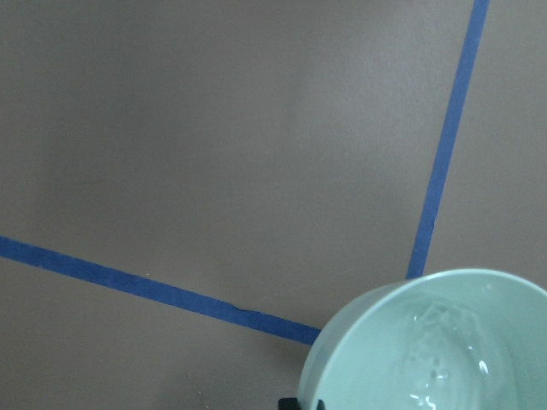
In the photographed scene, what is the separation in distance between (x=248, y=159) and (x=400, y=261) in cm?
12.1

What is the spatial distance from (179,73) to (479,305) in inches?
8.46

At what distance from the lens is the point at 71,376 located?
0.231m

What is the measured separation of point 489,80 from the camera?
28.2 centimetres

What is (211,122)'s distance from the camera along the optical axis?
0.250m

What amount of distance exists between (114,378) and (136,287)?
2.15 inches

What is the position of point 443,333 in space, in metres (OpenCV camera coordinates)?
(0.090, 0.068, 0.212)

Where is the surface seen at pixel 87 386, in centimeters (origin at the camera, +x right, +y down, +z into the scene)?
(-10.8, 10.6, 23.2)

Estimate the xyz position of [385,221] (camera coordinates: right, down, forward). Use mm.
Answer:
(74, 11, 264)

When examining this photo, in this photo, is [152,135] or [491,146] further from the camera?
[491,146]

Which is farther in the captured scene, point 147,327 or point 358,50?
point 358,50

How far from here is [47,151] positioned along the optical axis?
235mm

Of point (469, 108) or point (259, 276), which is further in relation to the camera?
point (469, 108)

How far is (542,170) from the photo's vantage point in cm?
28.5

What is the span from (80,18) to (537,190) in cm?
32.4

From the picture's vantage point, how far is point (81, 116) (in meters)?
0.239

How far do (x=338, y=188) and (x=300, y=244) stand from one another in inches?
1.74

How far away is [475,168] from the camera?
0.276m

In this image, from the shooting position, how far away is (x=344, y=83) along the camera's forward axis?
0.869 ft

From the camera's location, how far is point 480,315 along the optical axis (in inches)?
8.06

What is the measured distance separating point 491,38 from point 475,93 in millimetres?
43
